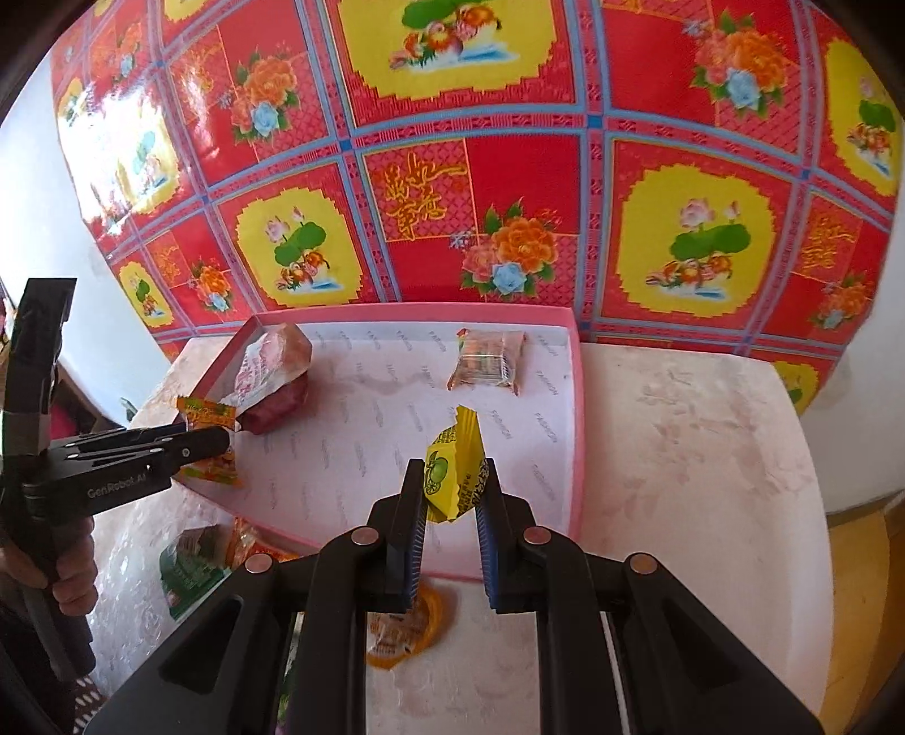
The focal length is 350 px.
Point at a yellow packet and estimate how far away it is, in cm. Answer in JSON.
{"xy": [457, 470], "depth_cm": 9.4}
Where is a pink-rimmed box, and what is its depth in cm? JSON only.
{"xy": [384, 360], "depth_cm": 25.7}
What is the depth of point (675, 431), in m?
0.177
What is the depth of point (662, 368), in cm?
21.2
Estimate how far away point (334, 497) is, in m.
0.185
